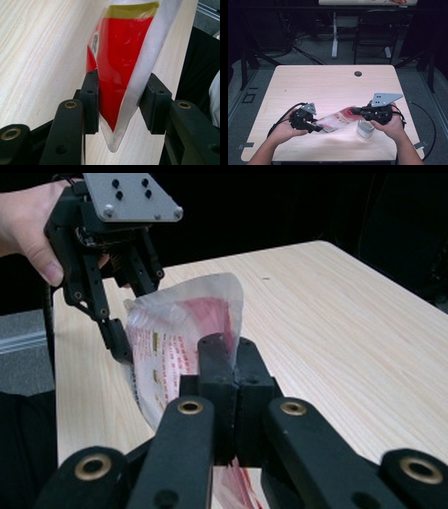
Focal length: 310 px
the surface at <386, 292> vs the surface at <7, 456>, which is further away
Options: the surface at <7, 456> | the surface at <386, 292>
the surface at <386, 292>
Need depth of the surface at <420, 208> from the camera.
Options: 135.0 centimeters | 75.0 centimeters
135.0 centimeters
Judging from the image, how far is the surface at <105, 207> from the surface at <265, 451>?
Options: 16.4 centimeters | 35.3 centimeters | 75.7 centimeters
16.4 centimeters
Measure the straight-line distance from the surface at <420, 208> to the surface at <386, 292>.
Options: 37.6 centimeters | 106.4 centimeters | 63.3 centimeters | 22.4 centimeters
106.4 centimeters
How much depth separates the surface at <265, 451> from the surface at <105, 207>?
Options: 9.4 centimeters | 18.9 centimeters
9.4 centimeters
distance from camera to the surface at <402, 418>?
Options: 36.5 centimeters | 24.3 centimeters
36.5 centimeters
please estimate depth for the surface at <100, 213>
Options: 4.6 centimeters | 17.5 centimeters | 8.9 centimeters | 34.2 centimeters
17.5 centimeters
